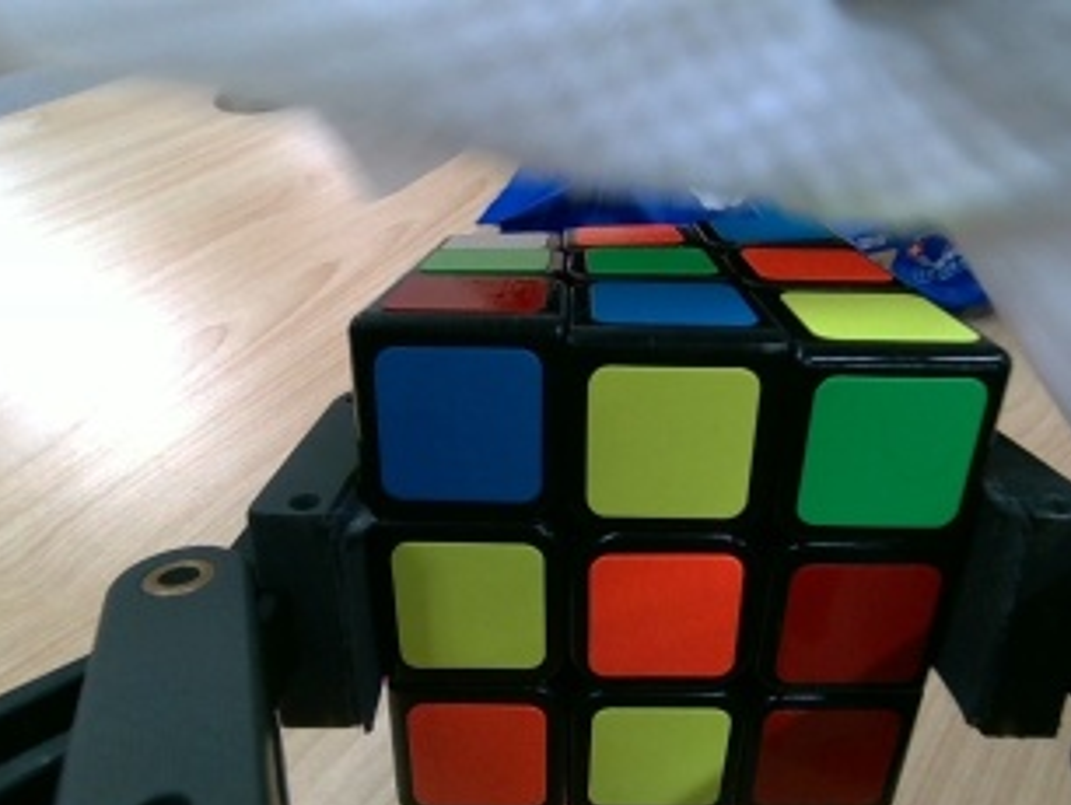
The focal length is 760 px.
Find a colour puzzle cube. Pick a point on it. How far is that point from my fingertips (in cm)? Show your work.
Where the fingertips would meet: at (627, 433), depth: about 11.2 cm
Colour puzzle cube: at (677, 411), depth: about 6.9 cm
Ahead = object depth - fingertip depth = 6.9 - 11.2 = -4.3 cm
Right of the fingertips: about 0.1 cm
Down from the fingertips: about -0.3 cm
Total distance = sqrt(ahead^2 + right^2 + down^2) = sqrt((-4.3)^2 + 0.1^2 + (-0.3)^2) = 4.3 cm
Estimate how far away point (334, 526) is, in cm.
7.1
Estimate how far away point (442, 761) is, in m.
0.085
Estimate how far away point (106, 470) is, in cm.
21.7
